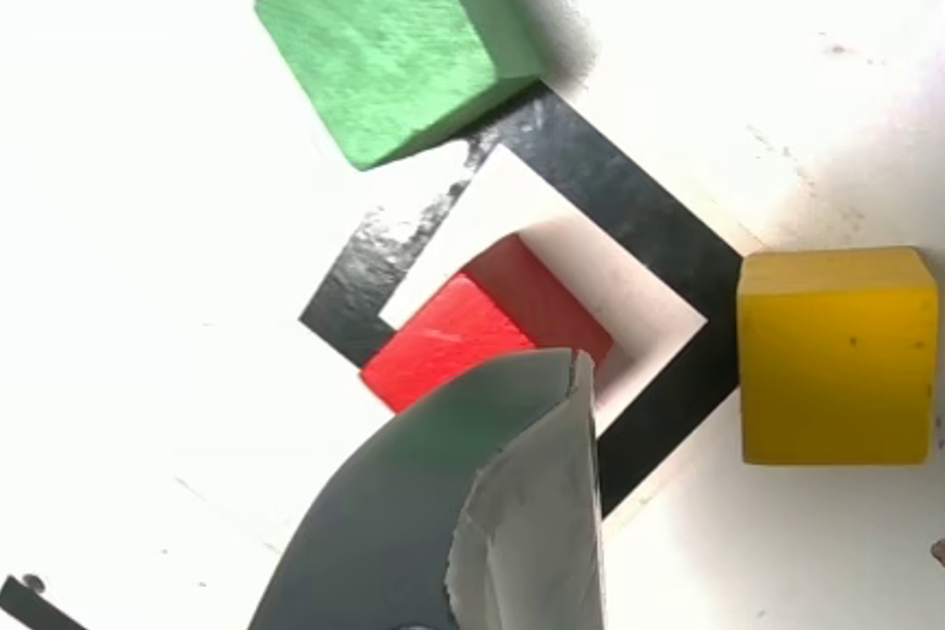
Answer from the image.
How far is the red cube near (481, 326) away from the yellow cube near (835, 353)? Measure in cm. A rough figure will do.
About 8 centimeters apart.

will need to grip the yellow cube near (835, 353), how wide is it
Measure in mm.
It's about 40 millimeters across.

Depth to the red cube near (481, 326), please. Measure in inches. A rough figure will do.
Around 8 inches.

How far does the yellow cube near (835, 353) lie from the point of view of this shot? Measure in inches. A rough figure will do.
It's roughly 7 inches from the lens.

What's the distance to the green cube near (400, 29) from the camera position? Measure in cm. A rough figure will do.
I'd estimate 17 centimeters.

